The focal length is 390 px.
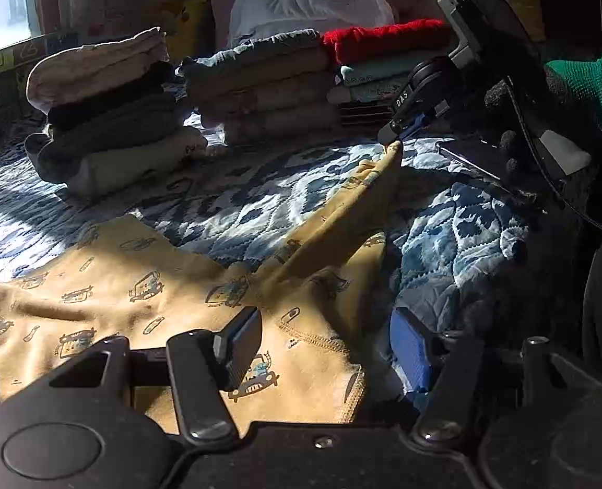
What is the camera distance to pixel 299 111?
60.6 cm

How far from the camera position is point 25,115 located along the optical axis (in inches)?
53.69

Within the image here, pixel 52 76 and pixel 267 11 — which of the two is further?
pixel 267 11

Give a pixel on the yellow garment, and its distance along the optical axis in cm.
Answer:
[157, 290], 28.5 cm

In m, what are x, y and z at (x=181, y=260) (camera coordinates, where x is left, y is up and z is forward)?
(0.098, -0.014, 0.312)

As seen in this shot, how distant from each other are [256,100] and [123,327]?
1.448ft

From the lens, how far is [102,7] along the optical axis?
1.409 meters

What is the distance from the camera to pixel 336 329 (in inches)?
9.13

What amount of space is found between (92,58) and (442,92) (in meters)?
0.495

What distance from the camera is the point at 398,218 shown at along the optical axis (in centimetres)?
34.2

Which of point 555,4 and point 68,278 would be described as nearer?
point 68,278

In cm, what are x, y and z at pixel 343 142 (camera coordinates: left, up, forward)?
(-5.9, 14.5, 54.0)

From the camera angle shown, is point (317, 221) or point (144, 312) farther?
point (317, 221)

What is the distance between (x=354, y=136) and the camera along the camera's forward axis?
1.839 feet

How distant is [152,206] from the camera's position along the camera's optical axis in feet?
1.415

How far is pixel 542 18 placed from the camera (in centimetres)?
67.6

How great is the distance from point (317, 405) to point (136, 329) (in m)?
0.140

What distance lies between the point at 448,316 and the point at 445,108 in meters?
0.178
